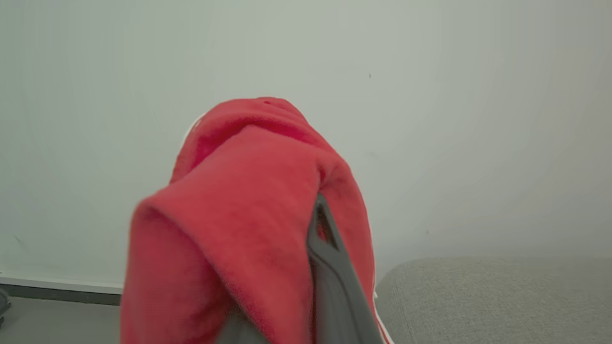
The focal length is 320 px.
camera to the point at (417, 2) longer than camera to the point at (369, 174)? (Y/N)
N
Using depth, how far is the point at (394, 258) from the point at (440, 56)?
~441 millimeters
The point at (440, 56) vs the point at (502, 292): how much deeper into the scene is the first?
~216 millimeters
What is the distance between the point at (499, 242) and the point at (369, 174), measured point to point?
~340 millimeters
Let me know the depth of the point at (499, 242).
~691 millimeters
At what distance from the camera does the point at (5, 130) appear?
~694 millimeters
